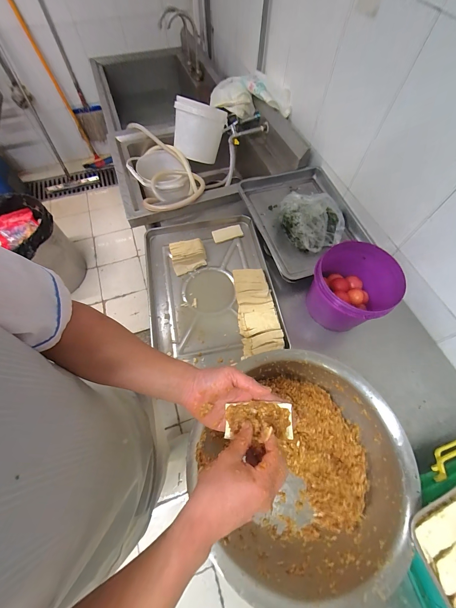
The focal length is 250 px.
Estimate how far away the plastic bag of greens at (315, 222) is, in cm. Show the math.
Edges: (279, 221), (344, 221)
Actual span ≈ 23.8 cm
Span in the image = 344 - 279 = 65 px
Distance = focal length * actual span / span in the image = 250 * 23.8 / 65 = 91.5 cm
